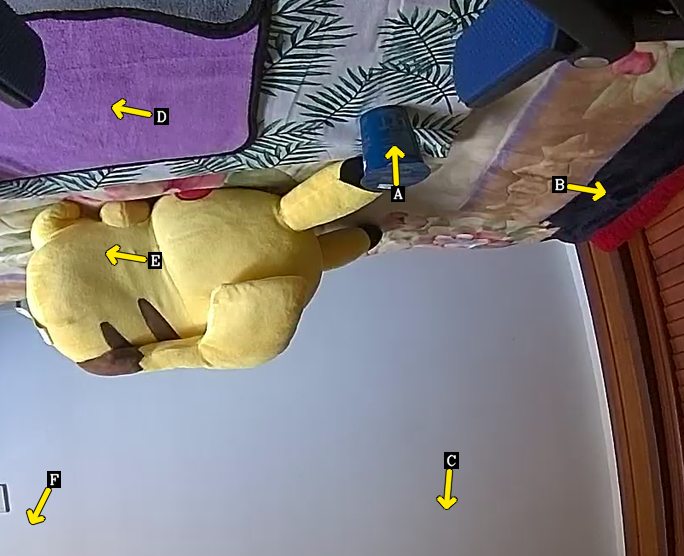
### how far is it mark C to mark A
~144.4 cm

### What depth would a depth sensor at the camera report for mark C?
~176.6 cm

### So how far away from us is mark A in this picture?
~58.2 cm

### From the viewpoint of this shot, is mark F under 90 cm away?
No

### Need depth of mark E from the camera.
~74.2 cm

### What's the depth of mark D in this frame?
~49.4 cm

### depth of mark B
~84.4 cm

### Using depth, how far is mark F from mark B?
~162.7 cm

